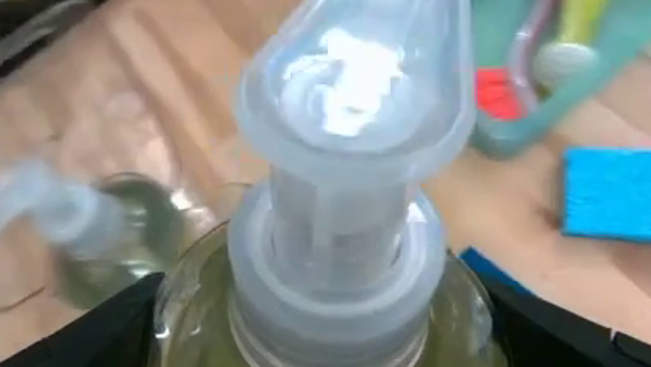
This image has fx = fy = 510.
Between the spot at pixel (584, 125) and the spot at pixel (412, 314), the one that comes first in depth is the spot at pixel (412, 314).
Relative to the camera, the spot at pixel (581, 244) sits at a depth of 354 mm.
Relative to the camera, the spot at pixel (362, 35) sits at a depth of 69 mm.
